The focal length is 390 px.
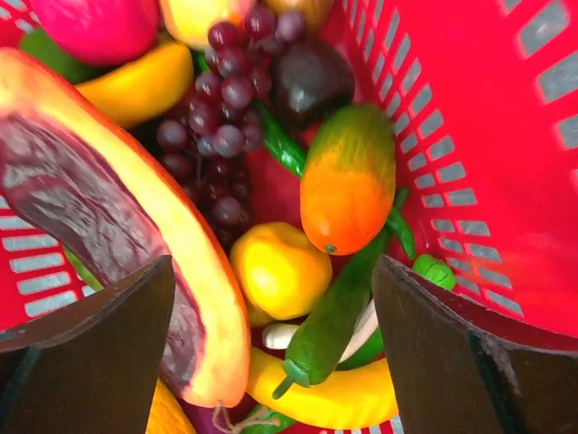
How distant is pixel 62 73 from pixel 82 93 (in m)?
0.033

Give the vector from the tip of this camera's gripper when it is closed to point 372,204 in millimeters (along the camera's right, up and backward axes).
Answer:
(57, 25, -90)

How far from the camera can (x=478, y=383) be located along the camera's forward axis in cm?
7.2

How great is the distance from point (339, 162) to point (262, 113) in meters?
0.083

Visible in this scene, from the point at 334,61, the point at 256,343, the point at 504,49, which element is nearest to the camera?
the point at 504,49

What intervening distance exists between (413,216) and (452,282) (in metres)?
0.056

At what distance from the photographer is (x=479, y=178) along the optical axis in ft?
0.645

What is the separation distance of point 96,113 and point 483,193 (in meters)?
0.217

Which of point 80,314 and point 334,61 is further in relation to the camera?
point 334,61

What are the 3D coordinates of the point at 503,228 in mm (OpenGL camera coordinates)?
(103, -5, -191)

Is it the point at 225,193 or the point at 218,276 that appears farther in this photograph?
the point at 225,193

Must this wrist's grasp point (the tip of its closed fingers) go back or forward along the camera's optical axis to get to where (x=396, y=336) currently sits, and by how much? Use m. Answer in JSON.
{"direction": "back", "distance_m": 0.030}

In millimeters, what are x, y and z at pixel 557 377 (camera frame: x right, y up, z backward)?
(35, -21, -52)

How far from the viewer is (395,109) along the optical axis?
10.75 inches

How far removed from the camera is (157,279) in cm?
12.4

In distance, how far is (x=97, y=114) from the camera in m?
0.224

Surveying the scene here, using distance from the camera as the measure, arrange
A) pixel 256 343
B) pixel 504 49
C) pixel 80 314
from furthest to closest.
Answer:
pixel 256 343 → pixel 504 49 → pixel 80 314

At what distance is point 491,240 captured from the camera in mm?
206

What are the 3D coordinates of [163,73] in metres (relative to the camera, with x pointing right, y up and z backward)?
(-0.088, 0.099, -0.268)

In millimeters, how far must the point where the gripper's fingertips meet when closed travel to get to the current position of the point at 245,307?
119

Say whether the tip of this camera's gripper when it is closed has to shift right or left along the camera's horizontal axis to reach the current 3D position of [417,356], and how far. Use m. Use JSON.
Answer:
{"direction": "right", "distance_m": 0.039}

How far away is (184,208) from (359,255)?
0.421 feet

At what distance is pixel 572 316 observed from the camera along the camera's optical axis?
0.162 meters

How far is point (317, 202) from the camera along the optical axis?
0.777 feet

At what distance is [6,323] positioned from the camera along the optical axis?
22.3 centimetres

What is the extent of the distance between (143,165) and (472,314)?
0.197 meters

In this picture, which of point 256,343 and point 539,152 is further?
point 256,343
